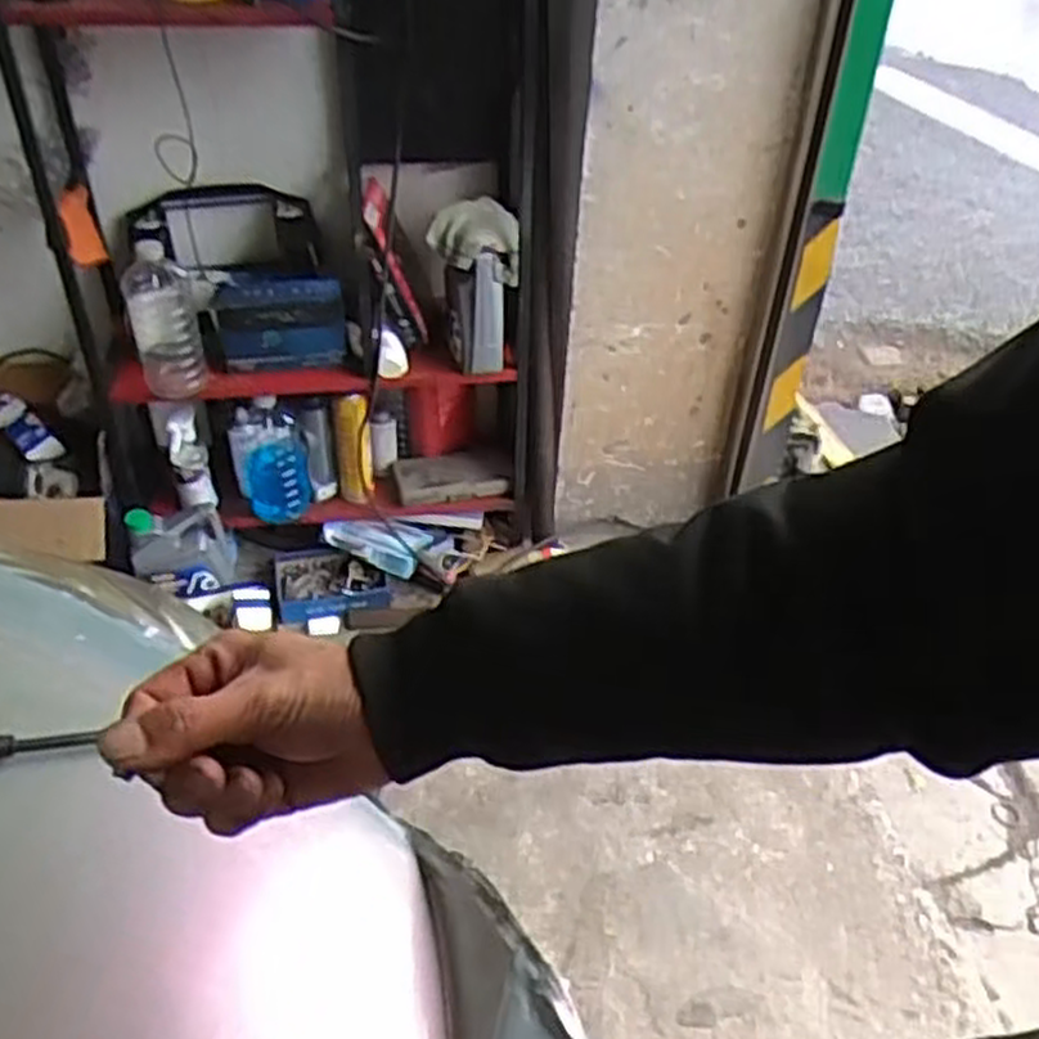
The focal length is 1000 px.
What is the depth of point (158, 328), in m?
1.516
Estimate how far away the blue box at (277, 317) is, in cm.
161.5
